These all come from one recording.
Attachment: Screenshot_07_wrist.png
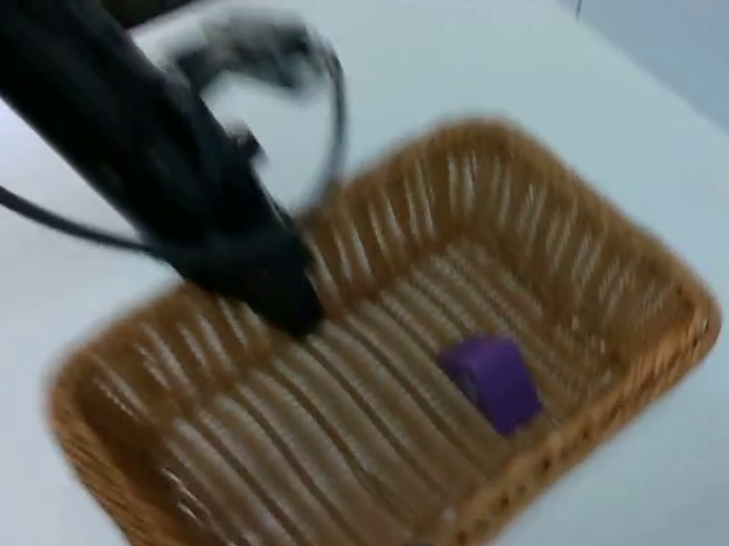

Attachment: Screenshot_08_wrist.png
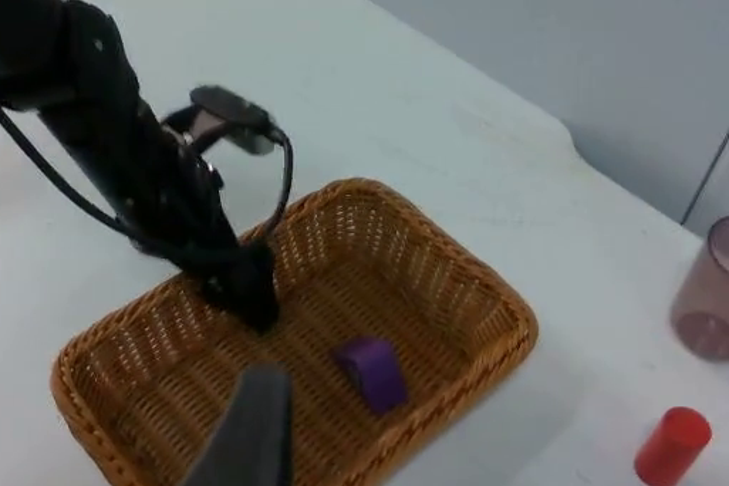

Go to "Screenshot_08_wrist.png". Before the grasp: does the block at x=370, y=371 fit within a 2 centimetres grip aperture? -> No
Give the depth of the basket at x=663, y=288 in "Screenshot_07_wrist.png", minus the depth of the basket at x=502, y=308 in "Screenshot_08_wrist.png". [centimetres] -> -9.1 centimetres
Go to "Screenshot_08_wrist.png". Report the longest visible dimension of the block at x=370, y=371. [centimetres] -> About 5.5 centimetres
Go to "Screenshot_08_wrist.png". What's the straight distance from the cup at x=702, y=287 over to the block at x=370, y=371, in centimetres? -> About 24.7 centimetres
